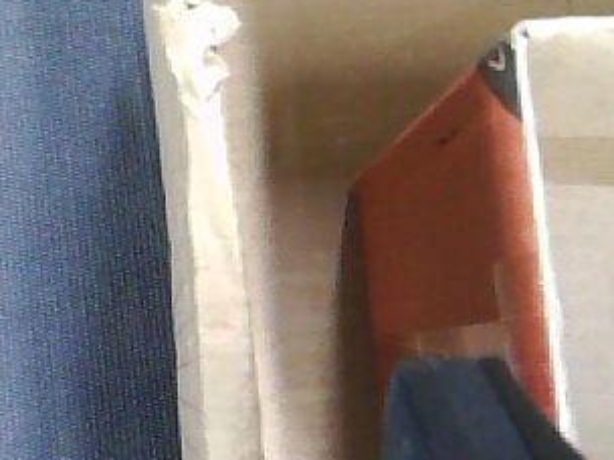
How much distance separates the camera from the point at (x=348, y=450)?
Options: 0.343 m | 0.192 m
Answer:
0.343 m
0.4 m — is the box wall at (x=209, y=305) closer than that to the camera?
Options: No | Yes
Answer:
Yes
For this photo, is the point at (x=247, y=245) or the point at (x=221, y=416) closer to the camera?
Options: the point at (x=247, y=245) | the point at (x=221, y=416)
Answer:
the point at (x=221, y=416)
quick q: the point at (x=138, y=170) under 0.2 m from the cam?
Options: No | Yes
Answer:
No
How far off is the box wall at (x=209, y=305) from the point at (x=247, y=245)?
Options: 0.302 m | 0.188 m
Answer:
0.188 m
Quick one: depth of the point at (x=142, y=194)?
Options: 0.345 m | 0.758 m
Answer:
0.345 m
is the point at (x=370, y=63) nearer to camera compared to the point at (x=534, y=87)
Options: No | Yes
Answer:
No
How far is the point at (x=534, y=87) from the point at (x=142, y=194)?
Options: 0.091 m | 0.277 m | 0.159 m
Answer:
0.159 m
